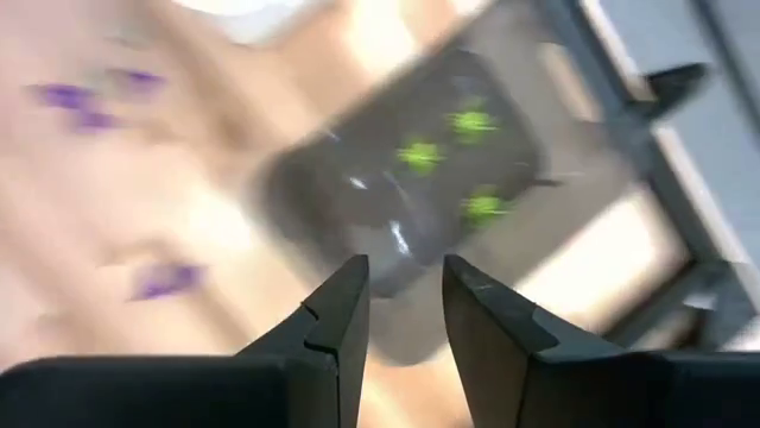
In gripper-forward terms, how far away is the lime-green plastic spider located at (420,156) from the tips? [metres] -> 0.18 m
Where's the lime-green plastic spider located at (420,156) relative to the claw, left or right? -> right
